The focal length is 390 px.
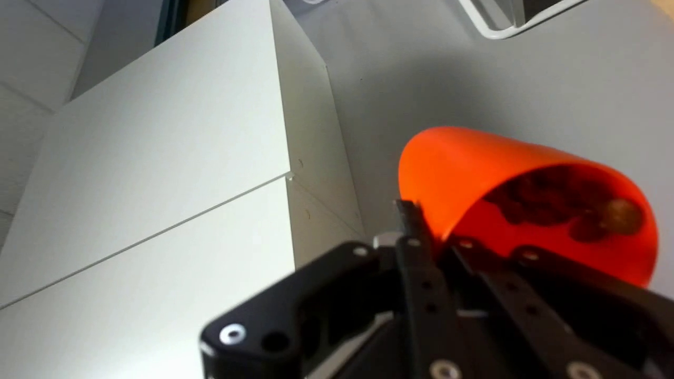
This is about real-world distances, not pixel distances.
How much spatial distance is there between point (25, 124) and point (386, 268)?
1437 mm

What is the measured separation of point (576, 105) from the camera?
24.56 inches

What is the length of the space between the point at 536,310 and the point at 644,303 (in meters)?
0.033

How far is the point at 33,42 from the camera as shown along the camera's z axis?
130.2 centimetres

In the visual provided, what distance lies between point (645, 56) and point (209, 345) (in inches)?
30.29

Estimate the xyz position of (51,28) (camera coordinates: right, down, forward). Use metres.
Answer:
(-1.038, -0.586, 1.392)

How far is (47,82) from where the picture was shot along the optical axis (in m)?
1.291

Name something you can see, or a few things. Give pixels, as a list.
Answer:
- cup [463, 163]

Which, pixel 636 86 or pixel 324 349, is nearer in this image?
pixel 324 349

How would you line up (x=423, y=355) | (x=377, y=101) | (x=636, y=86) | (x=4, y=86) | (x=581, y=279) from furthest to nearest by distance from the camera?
1. (x=4, y=86)
2. (x=377, y=101)
3. (x=636, y=86)
4. (x=581, y=279)
5. (x=423, y=355)

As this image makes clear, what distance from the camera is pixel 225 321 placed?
0.088 metres

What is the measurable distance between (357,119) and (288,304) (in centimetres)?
77.8

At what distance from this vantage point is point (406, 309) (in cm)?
8.9

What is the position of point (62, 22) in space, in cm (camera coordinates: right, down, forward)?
(-103.4, -62.8, 144.2)

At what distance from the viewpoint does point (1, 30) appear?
3.995 ft

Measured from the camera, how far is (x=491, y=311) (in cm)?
9.6

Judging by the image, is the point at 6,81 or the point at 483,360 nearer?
the point at 483,360

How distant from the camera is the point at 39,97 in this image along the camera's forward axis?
1242 mm
